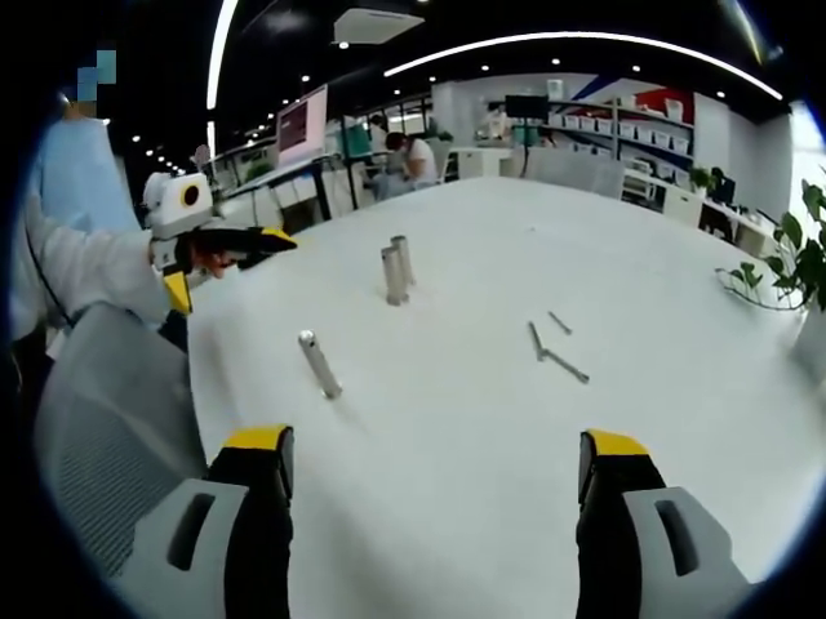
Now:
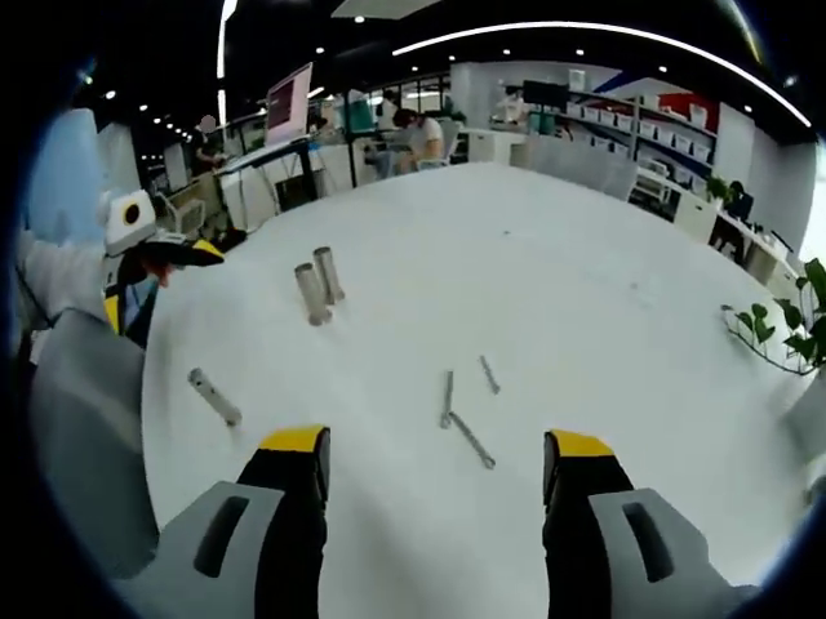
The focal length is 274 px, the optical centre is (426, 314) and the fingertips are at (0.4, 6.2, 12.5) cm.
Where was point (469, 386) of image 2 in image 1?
[549, 331]
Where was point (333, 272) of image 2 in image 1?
[407, 260]
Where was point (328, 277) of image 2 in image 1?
[403, 265]
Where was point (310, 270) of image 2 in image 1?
[394, 253]
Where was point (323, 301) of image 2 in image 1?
[401, 284]
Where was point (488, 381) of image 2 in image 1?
[561, 327]
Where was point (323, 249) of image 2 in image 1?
[399, 237]
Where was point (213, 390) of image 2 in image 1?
[322, 355]
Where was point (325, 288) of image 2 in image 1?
[402, 274]
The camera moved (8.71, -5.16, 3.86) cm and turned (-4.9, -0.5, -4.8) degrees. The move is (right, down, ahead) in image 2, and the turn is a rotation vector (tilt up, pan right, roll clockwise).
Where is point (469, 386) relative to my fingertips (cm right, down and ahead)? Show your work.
In image 1: (549, 331)
Lens distortion: too large to triangulate
Estimated depth ≈ 21.2 cm
Right of the camera ≈ 3.4 cm
Down from the camera ≈ 5.8 cm
From the fingertips = (right, down, depth) − fingertips = (3.4, 5.8, 21.2) − (0.4, 6.2, 12.5) = (3.0, -0.4, 8.7) cm
If I closed now, would that point be between the fingertips? no
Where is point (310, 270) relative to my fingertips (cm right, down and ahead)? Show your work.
In image 1: (394, 253)
Lens distortion: too large to triangulate
Estimated depth ≈ 24.1 cm
Right of the camera ≈ -11.0 cm
Down from the camera ≈ -4.2 cm
From the fingertips = (right, down, depth) − fingertips = (-11.0, -4.2, 24.1) − (0.4, 6.2, 12.5) = (-11.4, -10.4, 11.6) cm
If I closed now, would that point be between the fingertips? no
